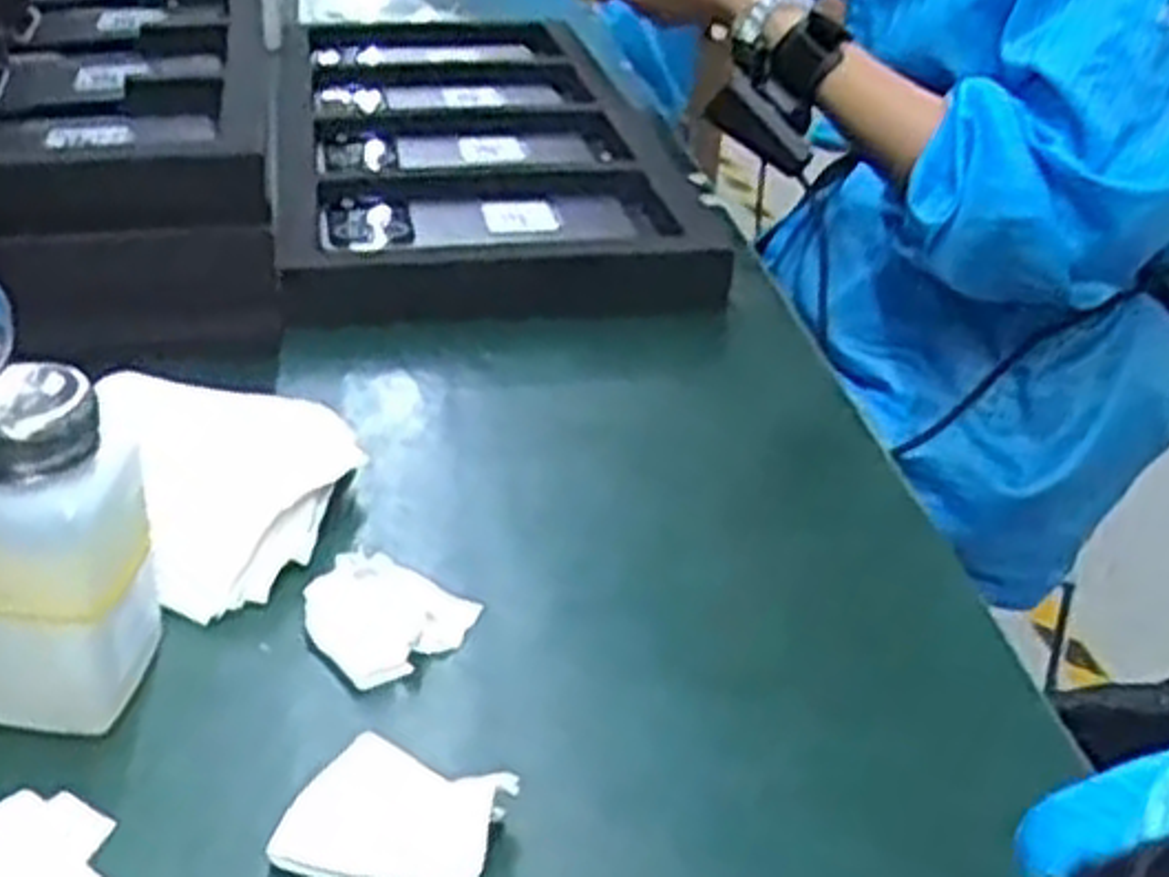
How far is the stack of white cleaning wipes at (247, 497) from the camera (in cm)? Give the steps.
Edges: (104, 425), (349, 425)
Physical size: about 9.2 cm
Size in the image = 349 - 104 = 245 px
Focal length: about 1450 px
Depth = focal length * physical size / size in the image = 1450 * 9.2 / 245 = 54.4 cm
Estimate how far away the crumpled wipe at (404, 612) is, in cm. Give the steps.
Edges: (316, 577), (457, 649)
Physical size: about 5.2 cm
Size in the image = sqrt((457 - 316)^2 + (649 - 577)^2) = 158 px
Depth = focal length * physical size / size in the image = 1450 * 5.2 / 158 = 47.7 cm
